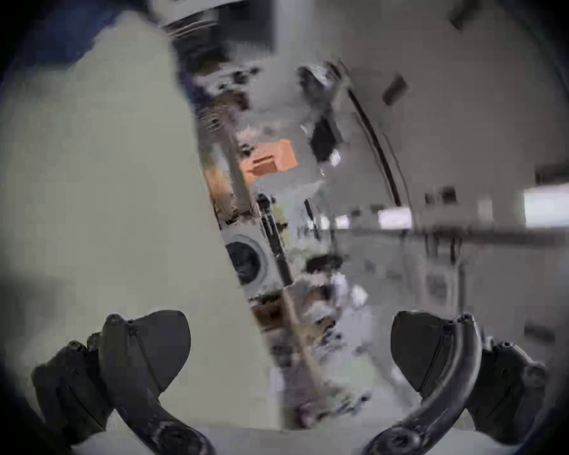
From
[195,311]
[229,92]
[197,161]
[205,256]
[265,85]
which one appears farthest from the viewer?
[265,85]

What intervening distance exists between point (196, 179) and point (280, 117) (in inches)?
234.01

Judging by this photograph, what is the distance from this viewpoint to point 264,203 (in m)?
2.79

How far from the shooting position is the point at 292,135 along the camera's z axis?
6244 millimetres

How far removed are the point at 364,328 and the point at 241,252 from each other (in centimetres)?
606.3

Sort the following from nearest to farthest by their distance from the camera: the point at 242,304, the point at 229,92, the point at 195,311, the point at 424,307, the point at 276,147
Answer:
the point at 195,311 < the point at 242,304 < the point at 424,307 < the point at 229,92 < the point at 276,147

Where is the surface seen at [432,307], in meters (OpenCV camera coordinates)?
(2.812, 1.546, 2.462)

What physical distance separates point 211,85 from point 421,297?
19.647ft

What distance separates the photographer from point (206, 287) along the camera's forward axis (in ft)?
1.66

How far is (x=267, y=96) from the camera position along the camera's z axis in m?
4.85

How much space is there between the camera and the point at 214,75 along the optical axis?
10.987ft

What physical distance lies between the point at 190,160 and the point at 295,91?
19.949 ft

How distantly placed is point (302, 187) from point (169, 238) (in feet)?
20.34

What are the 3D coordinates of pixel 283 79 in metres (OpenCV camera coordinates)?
(-0.065, -4.458, 4.261)

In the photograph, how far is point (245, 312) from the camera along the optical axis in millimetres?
855

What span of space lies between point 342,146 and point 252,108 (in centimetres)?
326.1

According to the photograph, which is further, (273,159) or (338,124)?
(273,159)

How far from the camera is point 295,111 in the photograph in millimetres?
5472

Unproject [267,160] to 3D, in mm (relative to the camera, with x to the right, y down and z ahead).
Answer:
(-650, -2522, 6544)

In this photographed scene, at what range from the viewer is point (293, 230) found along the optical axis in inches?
319.66

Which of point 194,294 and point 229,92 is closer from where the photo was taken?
point 194,294

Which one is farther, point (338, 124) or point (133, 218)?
point (338, 124)

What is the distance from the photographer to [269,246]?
52.99 inches
